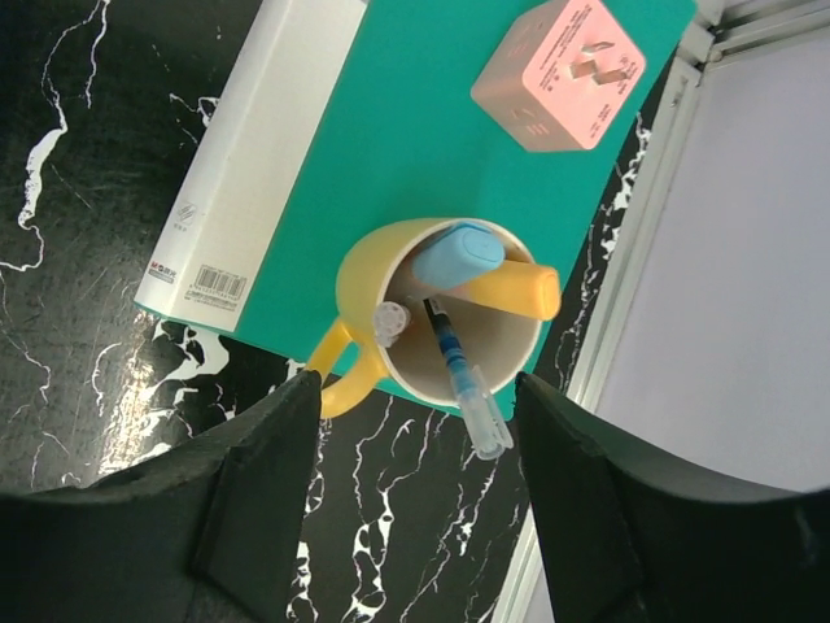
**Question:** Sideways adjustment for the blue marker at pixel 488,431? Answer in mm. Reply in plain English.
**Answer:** The horizontal offset in the image from the tool tip to the blue marker at pixel 488,431 is 29 millimetres to the right.

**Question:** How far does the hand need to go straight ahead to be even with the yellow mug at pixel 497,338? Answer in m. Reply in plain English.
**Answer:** The gripper's remaining advance to be level with the yellow mug at pixel 497,338 is 0.067 metres.

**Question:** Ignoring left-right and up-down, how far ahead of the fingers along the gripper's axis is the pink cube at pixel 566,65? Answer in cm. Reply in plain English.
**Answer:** The approach depth from the fingertips to the pink cube at pixel 566,65 is about 18.3 centimetres.

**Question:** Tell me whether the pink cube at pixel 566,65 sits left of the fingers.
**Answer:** No.

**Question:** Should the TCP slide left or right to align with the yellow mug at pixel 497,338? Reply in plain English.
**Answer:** With the gripper as reference, the yellow mug at pixel 497,338 sits to the right.

